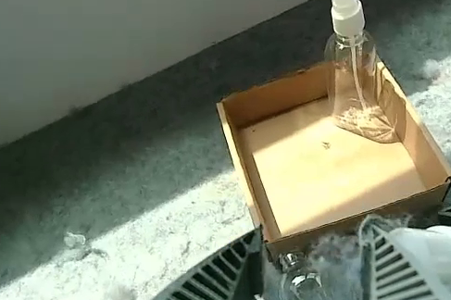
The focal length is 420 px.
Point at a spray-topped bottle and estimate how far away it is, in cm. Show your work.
Location: (350, 52)
Opposite edges: (325, 55), (375, 53)
Span in pixels = √((375 − 325)² + (55 − 53)²) = 50 px
Real span ≈ 4.0 cm
Distance from the camera = focal length × real span / span in pixels = 420 × 4.0 / 50 = 33.6 cm
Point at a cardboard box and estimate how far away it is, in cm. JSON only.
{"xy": [313, 176], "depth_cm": 37.3}
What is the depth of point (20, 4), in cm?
36.3
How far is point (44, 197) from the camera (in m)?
0.41
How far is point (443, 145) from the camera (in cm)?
37.0
